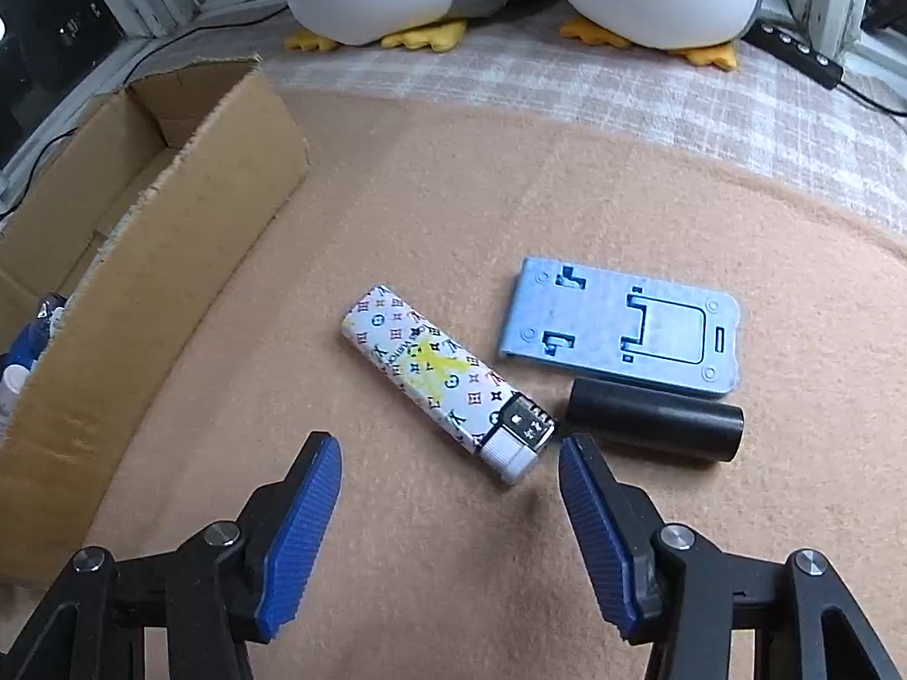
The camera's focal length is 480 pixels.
With respect to the white patterned rectangular lighter, is the matt black cylinder on the right or the left as seen in the photo? Answer: right
Does the white patterned rectangular lighter measure less than 1 centimetre in width? Answer: Nope.
